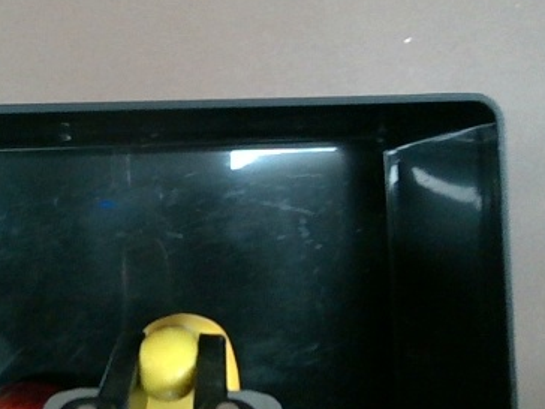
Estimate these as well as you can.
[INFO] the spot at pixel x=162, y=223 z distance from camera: 33.3 centimeters
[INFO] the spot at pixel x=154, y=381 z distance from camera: 14.2 centimeters
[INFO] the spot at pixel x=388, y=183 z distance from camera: 36.6 centimeters
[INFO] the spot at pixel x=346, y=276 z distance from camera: 36.1 centimeters
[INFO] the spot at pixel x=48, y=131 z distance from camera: 26.9 centimeters
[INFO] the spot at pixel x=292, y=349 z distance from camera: 35.4 centimeters
